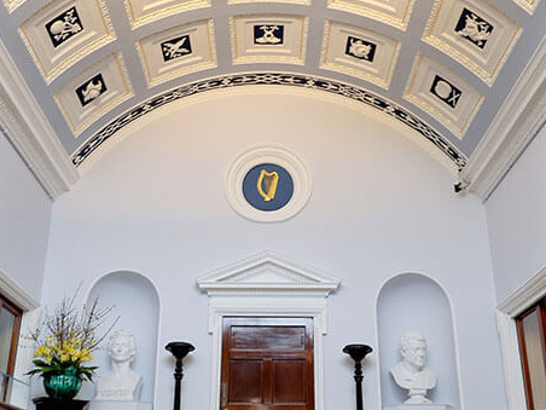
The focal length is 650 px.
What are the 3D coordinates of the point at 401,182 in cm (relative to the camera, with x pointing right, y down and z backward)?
(166, -29, -842)

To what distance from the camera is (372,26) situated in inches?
292

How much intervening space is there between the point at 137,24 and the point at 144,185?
2.08 m

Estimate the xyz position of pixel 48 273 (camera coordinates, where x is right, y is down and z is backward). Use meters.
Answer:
(-2.74, 0.84, -7.82)

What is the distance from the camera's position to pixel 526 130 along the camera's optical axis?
6695 millimetres

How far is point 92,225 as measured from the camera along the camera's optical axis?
26.6 feet

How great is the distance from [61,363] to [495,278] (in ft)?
16.6

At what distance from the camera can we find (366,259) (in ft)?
26.2

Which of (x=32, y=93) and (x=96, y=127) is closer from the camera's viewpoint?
(x=32, y=93)

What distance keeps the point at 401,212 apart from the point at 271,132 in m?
2.02

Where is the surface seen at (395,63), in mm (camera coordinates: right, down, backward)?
(1468, -1692, -7890)

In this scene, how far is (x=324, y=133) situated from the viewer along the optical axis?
8.71 meters

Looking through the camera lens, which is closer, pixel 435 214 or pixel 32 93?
pixel 32 93

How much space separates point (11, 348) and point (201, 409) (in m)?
2.22

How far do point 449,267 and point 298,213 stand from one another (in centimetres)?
197

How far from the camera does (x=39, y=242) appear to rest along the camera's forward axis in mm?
7651

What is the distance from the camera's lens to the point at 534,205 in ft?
21.3

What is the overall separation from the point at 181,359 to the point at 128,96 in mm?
3404

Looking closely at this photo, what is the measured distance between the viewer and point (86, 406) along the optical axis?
284 inches

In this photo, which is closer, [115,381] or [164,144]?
[115,381]

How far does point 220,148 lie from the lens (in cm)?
859
